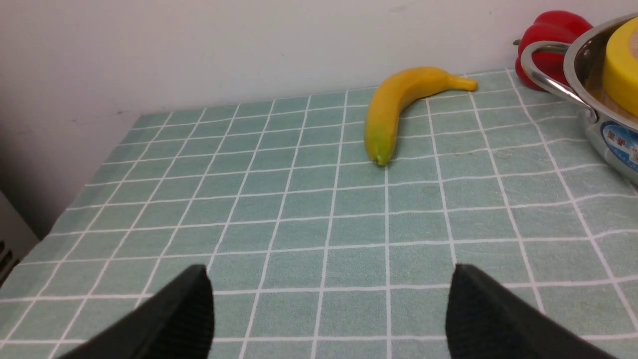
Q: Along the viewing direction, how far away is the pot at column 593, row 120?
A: ~33.0cm
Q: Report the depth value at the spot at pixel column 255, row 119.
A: ~56.1cm
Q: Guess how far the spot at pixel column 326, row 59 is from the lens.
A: ~55.5cm
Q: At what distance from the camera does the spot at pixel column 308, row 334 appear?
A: ~29.4cm
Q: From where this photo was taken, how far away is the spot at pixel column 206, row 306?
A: ~11.1cm
